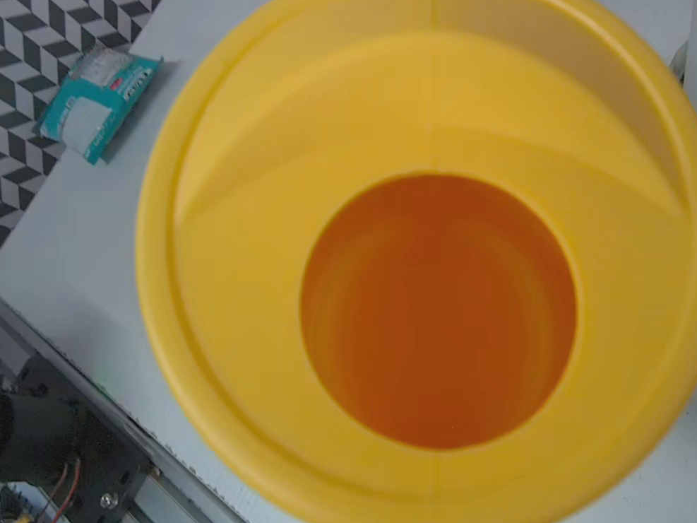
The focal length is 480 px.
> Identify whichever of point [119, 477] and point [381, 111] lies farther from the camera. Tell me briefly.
point [119, 477]
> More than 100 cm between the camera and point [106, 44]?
No.
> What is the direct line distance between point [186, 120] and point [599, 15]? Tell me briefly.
Straight line: 6.8 cm.
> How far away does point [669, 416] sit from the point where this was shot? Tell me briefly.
5.8 cm.
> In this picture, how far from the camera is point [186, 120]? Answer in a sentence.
It's roughly 7.7 cm from the lens.
